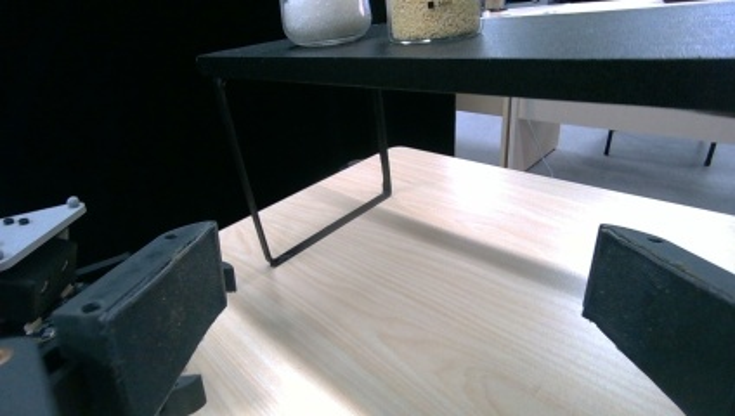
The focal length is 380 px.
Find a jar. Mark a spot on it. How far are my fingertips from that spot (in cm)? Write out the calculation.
Where the fingertips would meet: at (396, 230), depth: about 11.2 cm
Jar: at (323, 21), depth: about 25.9 cm
Forward = object depth - fingertip depth = 25.9 - 11.2 = 14.7 cm
Right of the fingertips: about -3.9 cm
Down from the fingertips: about -13.5 cm
Distance = sqrt(forward^2 + right^2 + down^2) = sqrt(14.7^2 + (-3.9)^2 + (-13.5)^2) = 20.3 cm
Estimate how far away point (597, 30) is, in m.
0.196
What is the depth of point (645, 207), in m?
0.434
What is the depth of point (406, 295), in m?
0.351
